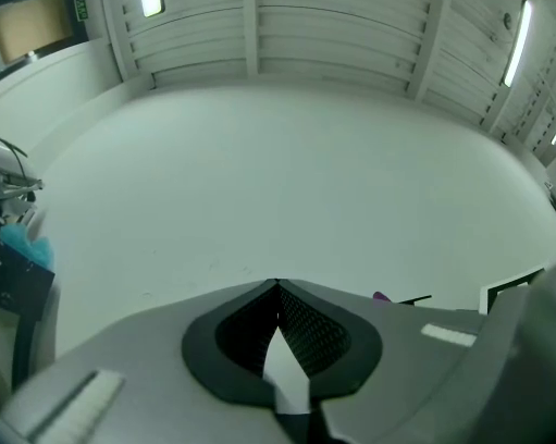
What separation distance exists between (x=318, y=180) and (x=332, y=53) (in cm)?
206.5

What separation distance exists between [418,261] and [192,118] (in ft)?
3.670

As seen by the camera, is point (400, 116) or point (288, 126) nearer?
point (288, 126)

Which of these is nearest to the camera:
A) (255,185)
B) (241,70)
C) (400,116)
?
(255,185)

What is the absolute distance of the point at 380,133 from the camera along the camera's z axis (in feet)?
2.222

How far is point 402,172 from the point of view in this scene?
504 millimetres

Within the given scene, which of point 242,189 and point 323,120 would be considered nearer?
point 242,189

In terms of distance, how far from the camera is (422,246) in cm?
35.0

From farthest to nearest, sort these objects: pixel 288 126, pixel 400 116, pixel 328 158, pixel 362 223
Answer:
1. pixel 400 116
2. pixel 288 126
3. pixel 328 158
4. pixel 362 223

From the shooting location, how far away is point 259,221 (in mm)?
388

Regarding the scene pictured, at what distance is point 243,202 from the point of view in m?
0.417

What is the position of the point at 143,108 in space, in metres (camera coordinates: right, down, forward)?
(-1.120, -0.897, 0.921)

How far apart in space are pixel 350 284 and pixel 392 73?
8.608 feet

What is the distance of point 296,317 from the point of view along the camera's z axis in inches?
3.55

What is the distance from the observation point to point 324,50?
126.3cm

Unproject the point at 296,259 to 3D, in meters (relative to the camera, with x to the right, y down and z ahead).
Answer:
(0.038, 0.079, 0.340)

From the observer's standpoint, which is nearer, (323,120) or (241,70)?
(323,120)

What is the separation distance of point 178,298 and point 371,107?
1.449 meters

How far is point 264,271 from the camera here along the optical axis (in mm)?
326

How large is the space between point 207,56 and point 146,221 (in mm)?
2155

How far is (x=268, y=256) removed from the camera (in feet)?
1.128

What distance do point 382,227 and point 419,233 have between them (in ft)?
0.397

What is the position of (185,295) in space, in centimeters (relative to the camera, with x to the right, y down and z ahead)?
(-18.1, 14.9, 29.2)
